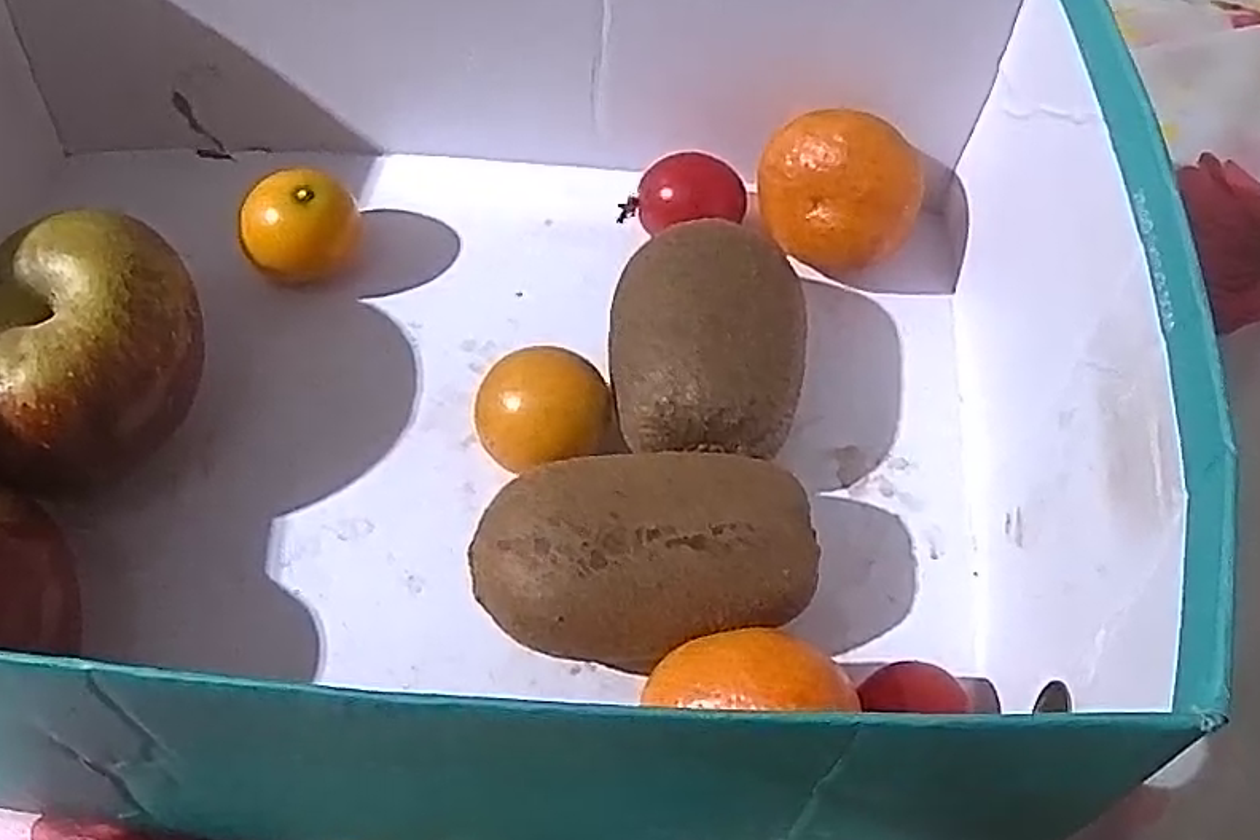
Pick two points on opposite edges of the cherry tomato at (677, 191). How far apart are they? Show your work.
Real size ~ 3.1 cm
Edge pixels: (629, 198), (741, 182)
Size in pixels = sqrt((741 - 629)**2 + (198 - 182)**2) = 113 px
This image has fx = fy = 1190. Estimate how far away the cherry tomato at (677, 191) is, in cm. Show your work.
Distance = focal length * real size / size in pixels = 1190 * 3.1 / 113 = 32.6 cm
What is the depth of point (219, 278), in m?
0.30
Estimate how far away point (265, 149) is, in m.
0.32
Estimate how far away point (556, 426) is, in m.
0.27
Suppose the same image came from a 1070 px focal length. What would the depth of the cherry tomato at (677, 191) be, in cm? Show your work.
Distance = focal length * real size / size in pixels = 1070 * 3.1 / 113 = 29.4 cm
